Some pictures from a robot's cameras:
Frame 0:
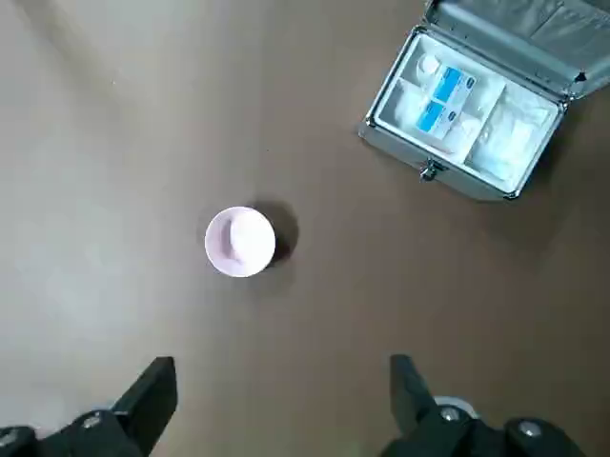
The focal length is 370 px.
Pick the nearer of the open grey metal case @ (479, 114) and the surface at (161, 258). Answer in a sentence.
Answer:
The open grey metal case @ (479, 114) is in front.
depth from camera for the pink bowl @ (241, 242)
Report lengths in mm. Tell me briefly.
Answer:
665mm from the camera.
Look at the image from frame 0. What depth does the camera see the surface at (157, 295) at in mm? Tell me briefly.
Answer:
Somewhere near 676mm.
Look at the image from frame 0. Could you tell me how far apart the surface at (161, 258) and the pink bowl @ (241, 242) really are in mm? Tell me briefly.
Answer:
Approximately 151mm.
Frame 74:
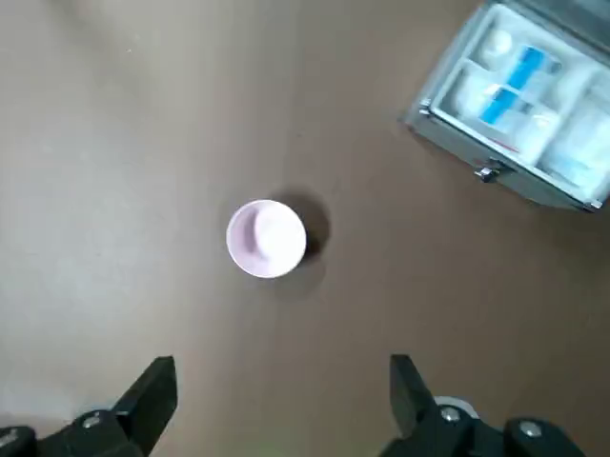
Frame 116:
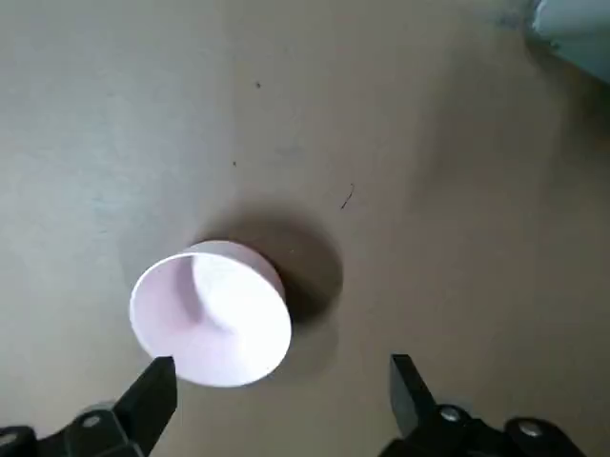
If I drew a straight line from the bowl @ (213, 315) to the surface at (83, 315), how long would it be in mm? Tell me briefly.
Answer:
Around 124mm, point to point.
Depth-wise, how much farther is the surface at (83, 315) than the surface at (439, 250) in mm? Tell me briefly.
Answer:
58mm farther.
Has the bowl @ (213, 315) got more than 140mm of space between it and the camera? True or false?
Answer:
true
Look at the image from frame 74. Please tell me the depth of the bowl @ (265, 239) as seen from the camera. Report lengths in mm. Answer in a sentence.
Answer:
I'd say 604mm.
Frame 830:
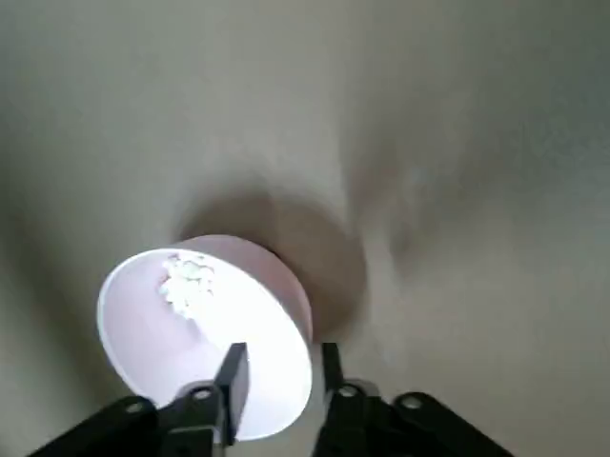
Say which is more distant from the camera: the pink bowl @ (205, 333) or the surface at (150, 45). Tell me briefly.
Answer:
Probably the pink bowl @ (205, 333).
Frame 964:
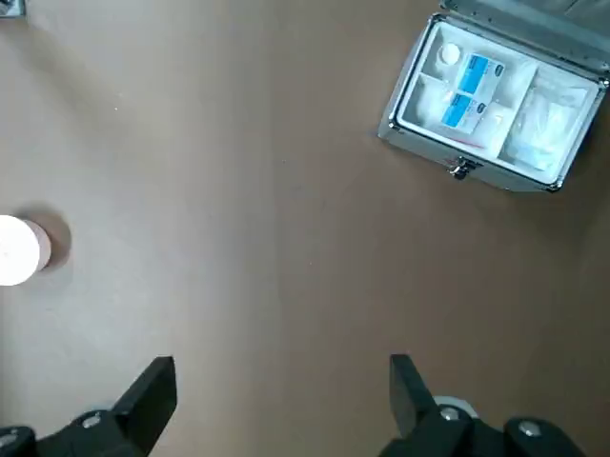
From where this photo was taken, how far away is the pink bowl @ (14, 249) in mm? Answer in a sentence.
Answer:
Its depth is about 646mm.
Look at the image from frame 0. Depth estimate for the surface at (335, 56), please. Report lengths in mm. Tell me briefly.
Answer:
Depth: 640mm.
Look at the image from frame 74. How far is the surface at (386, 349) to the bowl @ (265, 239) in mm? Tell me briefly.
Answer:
About 274mm.
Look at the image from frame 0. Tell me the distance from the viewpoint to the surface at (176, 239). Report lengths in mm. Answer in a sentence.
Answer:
The camera is 669mm from the surface at (176, 239).
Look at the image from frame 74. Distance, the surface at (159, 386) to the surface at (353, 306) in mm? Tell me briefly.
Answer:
About 509mm.
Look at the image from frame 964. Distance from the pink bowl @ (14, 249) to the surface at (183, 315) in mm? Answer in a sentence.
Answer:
They're about 319mm apart.
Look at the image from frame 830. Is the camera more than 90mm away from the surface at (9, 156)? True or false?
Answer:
true
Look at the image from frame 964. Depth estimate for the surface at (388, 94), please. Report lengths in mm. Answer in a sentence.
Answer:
I'd say 602mm.
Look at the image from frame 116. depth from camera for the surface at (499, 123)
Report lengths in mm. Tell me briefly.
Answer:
Somewhere near 238mm.
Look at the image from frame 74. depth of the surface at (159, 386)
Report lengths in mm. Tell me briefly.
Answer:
Around 123mm.
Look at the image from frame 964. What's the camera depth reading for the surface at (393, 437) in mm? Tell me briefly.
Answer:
Somewhere near 660mm.
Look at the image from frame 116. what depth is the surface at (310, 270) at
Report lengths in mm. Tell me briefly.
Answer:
296mm or so.
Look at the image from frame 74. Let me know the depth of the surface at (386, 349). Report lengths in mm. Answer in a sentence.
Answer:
I'd say 617mm.
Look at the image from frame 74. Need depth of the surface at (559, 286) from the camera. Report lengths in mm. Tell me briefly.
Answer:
Roughly 583mm.
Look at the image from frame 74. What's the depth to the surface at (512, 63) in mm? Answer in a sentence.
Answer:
I'd say 441mm.
